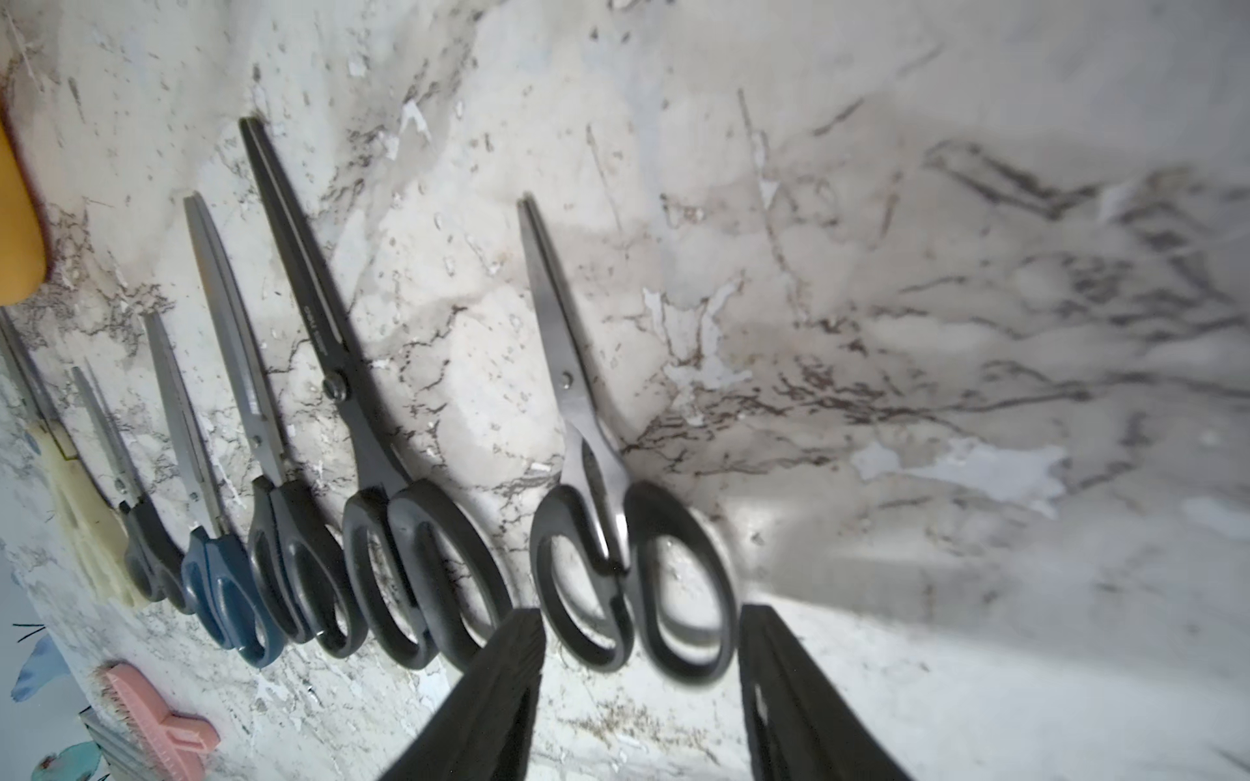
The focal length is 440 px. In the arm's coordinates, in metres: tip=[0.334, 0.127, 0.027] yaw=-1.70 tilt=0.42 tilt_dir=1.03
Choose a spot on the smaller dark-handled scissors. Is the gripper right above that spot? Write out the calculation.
Smaller dark-handled scissors: pixel (297, 554)
Going straight down, the gripper lands at: (657, 580)
Offset right in the picture: about -0.149 m
Offset up in the picture: about -0.035 m, ignoring height (the point only appears above the landing spot because of the viewpoint)
Picture right, in the arm's axes = (cos(yaw), sin(yaw)) = (cos(-1.70), sin(-1.70)) = (-0.129, -0.992)
Picture up, in the arm's axes = (-sin(yaw), cos(yaw)) = (0.992, -0.129)
Move = offset right * picture right + offset up * picture up = -0.149 * (-0.129, -0.992) + (-0.035) * (0.992, -0.129) = (-0.015, 0.152) m
Goal = tip + move = (0.334, 0.127) + (-0.015, 0.152) = (0.319, 0.279) m
Length of the move = sqrt((-0.015)^2 + 0.152^2) = 0.153 m
Lined up (within 0.02 m)? 0.153 >= 0.02, so no
